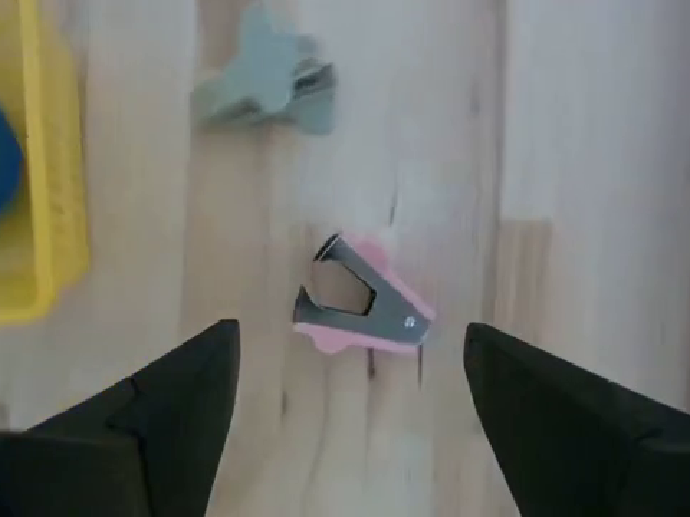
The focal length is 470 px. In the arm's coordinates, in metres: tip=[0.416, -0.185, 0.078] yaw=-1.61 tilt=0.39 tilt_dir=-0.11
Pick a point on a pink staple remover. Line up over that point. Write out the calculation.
Pink staple remover: pixel (390, 328)
Going straight down, the gripper lands at: (331, 315)
Gap right in the image ≈ 0.023 m
Gap up in the image ≈ -0.005 m
Image right, in the arm's axes = (cos(yaw), sin(yaw)) = (cos(-1.61), sin(-1.61)) = (-0.039, -0.999)
Image up, in the arm's axes = (-sin(yaw), cos(yaw)) = (0.999, -0.039)
Move = gap right × image right + gap up × image up = 0.023 × (-0.039, -0.999) + (-0.005) × (0.999, -0.039) = (-0.006, -0.023) m
Goal = tip + move = (0.416, -0.185) + (-0.006, -0.023) = (0.410, -0.208) m
Length of the move = √((-0.006)² + (-0.023)²) = 0.024 m
Already lined up (within 0.02 m)? 0.024 ≥ 0.02, so no
